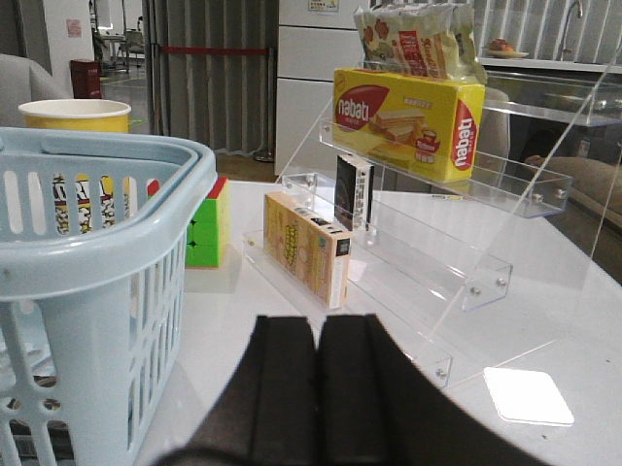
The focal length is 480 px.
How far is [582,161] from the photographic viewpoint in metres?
0.393

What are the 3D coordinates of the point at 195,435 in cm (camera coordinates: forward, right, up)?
(7.4, -1.7, -3.3)

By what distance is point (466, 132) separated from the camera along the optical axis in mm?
445

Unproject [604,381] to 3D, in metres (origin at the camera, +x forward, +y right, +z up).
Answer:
(0.423, 0.261, -0.140)

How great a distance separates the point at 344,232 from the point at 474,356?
16.8 centimetres

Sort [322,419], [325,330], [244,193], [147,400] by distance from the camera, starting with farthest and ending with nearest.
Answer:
1. [244,193]
2. [147,400]
3. [325,330]
4. [322,419]

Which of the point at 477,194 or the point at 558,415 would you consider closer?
the point at 558,415

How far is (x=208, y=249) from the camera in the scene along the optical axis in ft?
1.869

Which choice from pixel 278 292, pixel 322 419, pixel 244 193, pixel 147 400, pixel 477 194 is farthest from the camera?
pixel 244 193

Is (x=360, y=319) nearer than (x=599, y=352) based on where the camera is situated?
Yes

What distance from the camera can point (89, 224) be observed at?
40.7 centimetres

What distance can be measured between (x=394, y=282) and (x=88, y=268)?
0.423 meters

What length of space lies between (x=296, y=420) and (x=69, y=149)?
1.222 feet

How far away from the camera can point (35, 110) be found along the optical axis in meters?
0.544

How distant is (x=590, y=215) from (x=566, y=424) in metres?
0.180

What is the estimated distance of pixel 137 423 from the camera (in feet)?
0.977

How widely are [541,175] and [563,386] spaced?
0.184 meters

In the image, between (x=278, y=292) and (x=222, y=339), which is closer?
(x=222, y=339)

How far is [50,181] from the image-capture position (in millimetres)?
390

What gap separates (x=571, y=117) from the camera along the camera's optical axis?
0.395m

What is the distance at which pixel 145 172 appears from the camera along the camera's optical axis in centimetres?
38.8

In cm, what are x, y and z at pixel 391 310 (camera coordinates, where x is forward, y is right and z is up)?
(50.8, 8.8, -9.4)

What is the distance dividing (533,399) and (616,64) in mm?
272
